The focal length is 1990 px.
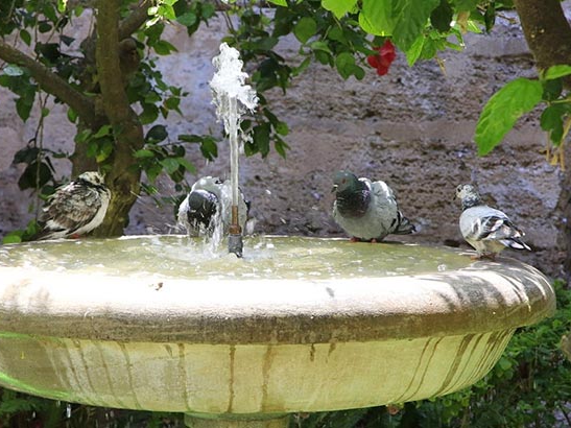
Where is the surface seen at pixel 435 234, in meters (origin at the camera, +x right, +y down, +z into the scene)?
(0.72, 0.10, 9.59)

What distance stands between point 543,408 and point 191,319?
3524 mm

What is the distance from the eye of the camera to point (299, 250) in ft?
20.7

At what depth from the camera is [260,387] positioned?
161 inches

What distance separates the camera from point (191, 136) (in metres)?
7.54

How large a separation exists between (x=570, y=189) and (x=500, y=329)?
5110mm

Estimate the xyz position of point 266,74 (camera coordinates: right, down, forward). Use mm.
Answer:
(-70, -523, 7476)

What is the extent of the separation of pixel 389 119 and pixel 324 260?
404 cm

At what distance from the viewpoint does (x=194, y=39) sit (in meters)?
9.90

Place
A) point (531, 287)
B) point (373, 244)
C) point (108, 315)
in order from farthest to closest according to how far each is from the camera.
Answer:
point (373, 244) > point (531, 287) > point (108, 315)

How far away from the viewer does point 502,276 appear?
454cm

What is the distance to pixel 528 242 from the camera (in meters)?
9.33

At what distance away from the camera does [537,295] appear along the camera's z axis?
453cm

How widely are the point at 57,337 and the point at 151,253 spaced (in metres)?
2.02

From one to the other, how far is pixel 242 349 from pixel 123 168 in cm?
363

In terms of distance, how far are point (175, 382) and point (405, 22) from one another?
3.68ft

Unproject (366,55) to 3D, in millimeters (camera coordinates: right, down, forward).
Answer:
(299, -581, 7327)

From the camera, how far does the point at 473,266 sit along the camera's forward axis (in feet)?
16.3

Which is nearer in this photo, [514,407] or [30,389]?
[30,389]

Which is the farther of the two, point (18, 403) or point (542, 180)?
point (542, 180)

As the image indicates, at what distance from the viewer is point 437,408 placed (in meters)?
7.39

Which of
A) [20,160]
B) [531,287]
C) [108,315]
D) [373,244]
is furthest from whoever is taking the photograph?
[20,160]

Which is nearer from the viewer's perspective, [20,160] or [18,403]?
[18,403]
